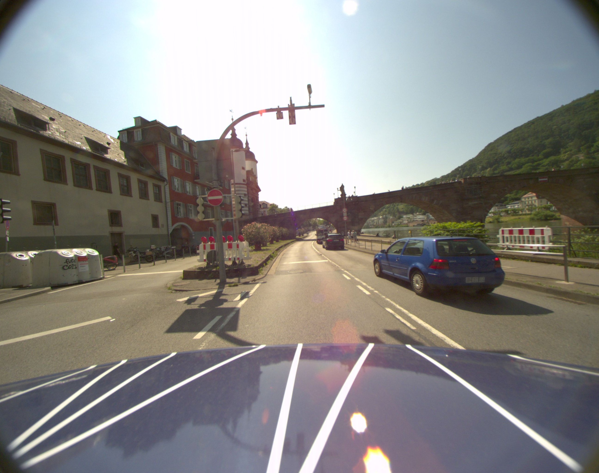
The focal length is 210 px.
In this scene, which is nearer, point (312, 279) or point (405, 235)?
point (312, 279)

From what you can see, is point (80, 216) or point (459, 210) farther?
point (459, 210)

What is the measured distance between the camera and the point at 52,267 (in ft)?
27.9

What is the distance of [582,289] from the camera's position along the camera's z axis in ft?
17.1

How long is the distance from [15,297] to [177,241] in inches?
1065

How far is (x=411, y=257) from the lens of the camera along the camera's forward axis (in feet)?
18.1

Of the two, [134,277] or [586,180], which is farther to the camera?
[586,180]

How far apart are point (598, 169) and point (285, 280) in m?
74.1

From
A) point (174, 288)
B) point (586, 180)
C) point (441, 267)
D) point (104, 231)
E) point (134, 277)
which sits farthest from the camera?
point (586, 180)

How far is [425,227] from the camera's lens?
1740cm

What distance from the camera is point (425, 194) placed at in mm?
48405

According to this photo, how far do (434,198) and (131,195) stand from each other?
55542 mm

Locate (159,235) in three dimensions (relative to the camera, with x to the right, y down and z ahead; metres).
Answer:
(-18.13, -0.42, 27.03)

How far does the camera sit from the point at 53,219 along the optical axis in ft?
52.5

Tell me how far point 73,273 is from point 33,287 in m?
2.06

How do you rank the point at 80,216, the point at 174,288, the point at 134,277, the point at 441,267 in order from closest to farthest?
1. the point at 441,267
2. the point at 174,288
3. the point at 134,277
4. the point at 80,216

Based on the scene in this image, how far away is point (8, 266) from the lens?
28.5 feet

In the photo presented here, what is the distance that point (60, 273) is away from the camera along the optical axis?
335 inches

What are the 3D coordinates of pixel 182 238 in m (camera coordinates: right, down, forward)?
(-18.08, -0.05, 32.18)

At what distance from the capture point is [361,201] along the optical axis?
5002 centimetres

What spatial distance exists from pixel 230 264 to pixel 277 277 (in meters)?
3.35

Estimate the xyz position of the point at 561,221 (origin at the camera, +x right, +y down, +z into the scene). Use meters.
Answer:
(64.27, -4.29, 51.85)

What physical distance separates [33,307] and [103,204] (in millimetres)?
18110
